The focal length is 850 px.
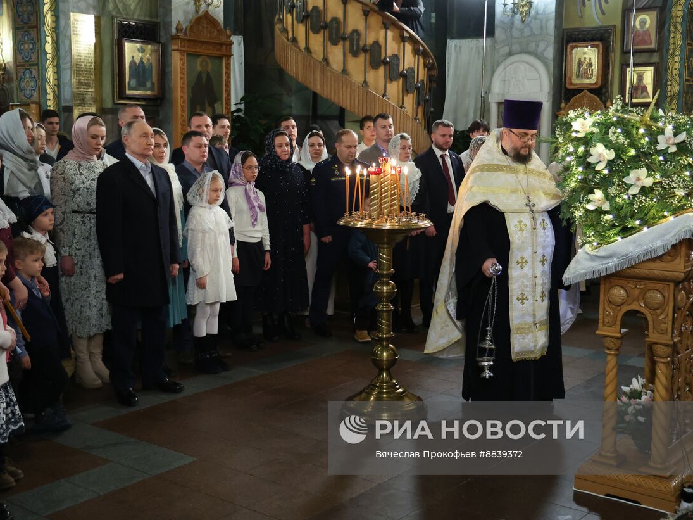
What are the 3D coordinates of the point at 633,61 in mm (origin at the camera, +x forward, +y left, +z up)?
(11948, -3989, 2767)

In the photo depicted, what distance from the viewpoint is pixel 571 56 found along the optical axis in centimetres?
1271

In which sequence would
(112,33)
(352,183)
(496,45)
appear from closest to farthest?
(352,183), (112,33), (496,45)

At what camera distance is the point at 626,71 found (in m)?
12.4

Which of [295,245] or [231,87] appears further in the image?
[231,87]

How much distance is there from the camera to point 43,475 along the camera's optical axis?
410 centimetres

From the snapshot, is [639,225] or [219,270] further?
[219,270]

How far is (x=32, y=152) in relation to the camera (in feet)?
17.3

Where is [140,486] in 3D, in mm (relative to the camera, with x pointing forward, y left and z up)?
(3978, 959, -1053)

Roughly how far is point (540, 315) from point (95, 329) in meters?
2.76

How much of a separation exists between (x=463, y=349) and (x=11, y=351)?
2509mm

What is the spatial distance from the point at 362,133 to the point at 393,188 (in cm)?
405

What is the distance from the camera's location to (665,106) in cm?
406

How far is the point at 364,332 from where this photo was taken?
6.97 metres

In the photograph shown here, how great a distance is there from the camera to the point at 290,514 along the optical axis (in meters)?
3.69

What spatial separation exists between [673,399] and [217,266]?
10.3 feet

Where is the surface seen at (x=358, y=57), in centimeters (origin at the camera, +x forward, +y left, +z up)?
(1055, -15, 250)

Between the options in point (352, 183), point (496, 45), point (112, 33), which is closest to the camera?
point (352, 183)

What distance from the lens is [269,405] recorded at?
17.3 ft

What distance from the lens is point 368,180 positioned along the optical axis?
7018 mm

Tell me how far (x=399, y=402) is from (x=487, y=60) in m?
9.64

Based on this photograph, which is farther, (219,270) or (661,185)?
(219,270)

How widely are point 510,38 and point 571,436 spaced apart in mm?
9448
